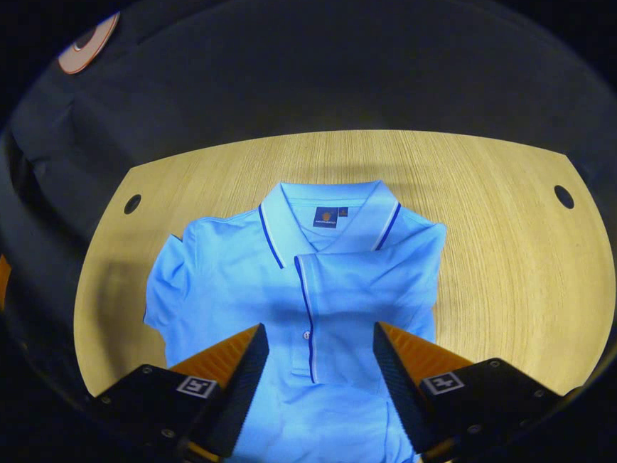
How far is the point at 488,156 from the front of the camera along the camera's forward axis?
281 millimetres

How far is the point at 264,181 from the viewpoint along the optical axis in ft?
1.070

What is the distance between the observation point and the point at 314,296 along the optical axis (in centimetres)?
21.8

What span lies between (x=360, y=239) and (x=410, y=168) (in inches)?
5.95

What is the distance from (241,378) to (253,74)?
35.0 cm

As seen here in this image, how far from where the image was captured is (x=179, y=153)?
41.3 centimetres

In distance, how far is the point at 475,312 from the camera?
17.9 centimetres

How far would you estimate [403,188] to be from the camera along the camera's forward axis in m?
0.280

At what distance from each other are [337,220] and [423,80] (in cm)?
25.3

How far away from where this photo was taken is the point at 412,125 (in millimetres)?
318

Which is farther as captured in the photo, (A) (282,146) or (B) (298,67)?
(A) (282,146)

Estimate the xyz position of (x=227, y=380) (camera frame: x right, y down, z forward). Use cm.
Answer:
(-3.6, 7.3, 7.4)

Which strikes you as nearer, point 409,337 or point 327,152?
point 409,337

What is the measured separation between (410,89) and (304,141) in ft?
0.651

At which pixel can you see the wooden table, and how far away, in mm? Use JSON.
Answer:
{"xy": [499, 252], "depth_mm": 206}

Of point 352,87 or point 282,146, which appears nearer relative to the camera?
point 352,87

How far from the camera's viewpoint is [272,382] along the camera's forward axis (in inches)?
7.25

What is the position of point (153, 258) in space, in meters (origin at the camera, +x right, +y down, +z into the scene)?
(-0.239, 0.048, 0.292)
